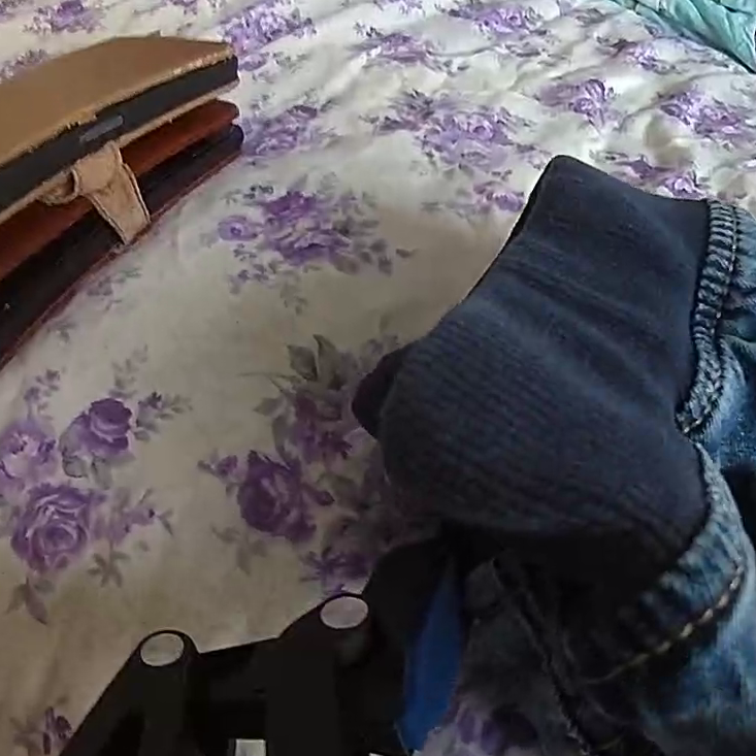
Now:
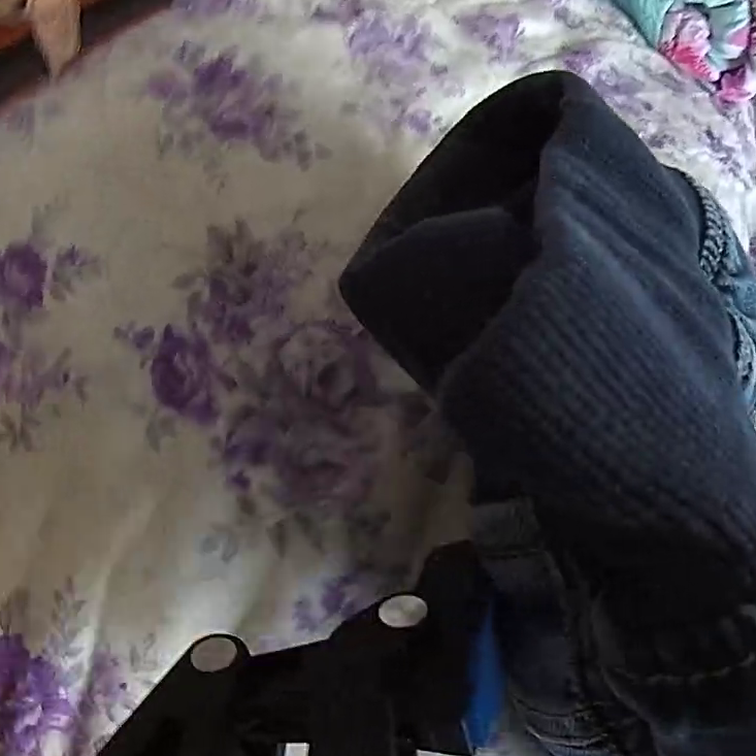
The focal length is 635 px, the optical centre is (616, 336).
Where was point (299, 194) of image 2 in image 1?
[384, 300]
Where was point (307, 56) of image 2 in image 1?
[379, 168]
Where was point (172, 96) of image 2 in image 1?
[244, 235]
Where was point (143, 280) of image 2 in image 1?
[226, 411]
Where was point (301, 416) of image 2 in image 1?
[402, 521]
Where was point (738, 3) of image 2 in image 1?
out of view
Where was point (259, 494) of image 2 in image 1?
hidden
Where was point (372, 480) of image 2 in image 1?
hidden
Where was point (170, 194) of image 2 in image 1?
[249, 326]
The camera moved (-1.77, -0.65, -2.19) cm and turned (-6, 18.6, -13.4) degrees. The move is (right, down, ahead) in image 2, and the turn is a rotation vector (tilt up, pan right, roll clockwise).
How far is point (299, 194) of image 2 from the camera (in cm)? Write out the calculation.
Same point in image 1: (384, 300)
Lens distortion: too large to triangulate
Depth ~ 15.3 cm
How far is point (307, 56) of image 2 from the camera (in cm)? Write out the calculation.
Same point in image 1: (379, 168)
Lens distortion: too large to triangulate
Depth ~ 18.8 cm
